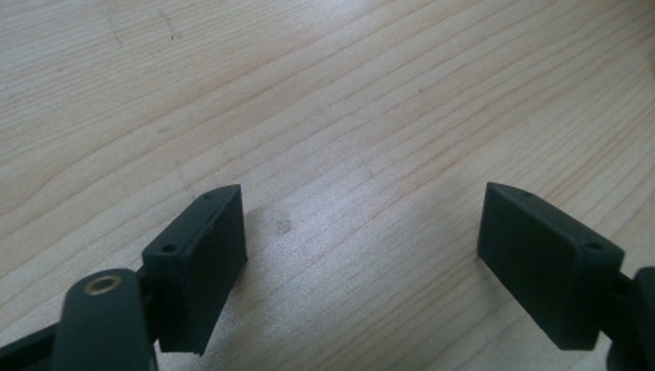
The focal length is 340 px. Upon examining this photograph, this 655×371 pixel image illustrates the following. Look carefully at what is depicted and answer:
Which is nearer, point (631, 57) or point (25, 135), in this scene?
point (25, 135)

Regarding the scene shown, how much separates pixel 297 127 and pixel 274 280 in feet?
0.182

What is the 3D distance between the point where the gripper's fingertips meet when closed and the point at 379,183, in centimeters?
1.3

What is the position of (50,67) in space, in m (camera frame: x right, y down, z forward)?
(-0.110, -0.047, 0.132)

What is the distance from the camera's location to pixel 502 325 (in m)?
0.102

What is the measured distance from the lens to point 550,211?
0.075 metres

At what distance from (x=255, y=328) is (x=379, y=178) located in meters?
0.063

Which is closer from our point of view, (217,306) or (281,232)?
(217,306)

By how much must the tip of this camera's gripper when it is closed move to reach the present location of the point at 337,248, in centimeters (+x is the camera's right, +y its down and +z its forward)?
(-0.7, 1.3, -0.4)

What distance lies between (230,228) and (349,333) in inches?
1.92

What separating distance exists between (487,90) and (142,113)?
0.441 feet

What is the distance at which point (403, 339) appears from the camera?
0.328 feet

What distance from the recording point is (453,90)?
0.439 ft

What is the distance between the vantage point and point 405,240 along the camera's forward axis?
11.1 cm

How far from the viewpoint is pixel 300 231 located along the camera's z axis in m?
0.111

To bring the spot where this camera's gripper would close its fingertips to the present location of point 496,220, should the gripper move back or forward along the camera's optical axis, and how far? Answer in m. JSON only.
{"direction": "back", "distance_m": 0.027}

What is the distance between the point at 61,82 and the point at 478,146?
16.2 cm

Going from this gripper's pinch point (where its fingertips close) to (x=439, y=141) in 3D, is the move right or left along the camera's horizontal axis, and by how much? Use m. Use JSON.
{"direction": "right", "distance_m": 0.032}

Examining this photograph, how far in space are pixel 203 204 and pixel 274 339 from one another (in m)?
0.047

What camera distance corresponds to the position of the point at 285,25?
144 millimetres

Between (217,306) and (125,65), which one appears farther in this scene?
(125,65)

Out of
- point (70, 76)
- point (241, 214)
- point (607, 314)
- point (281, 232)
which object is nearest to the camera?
point (607, 314)

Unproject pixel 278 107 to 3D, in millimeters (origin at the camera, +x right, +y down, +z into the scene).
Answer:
(-19, -30, 128)

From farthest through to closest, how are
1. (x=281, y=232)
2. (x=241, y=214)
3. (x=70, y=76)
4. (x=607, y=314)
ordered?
(x=70, y=76) > (x=281, y=232) > (x=241, y=214) > (x=607, y=314)

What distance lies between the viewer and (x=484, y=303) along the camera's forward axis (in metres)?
0.104

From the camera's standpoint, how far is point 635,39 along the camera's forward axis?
0.146m

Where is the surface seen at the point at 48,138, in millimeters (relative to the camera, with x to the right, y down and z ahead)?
(-101, -17, 120)
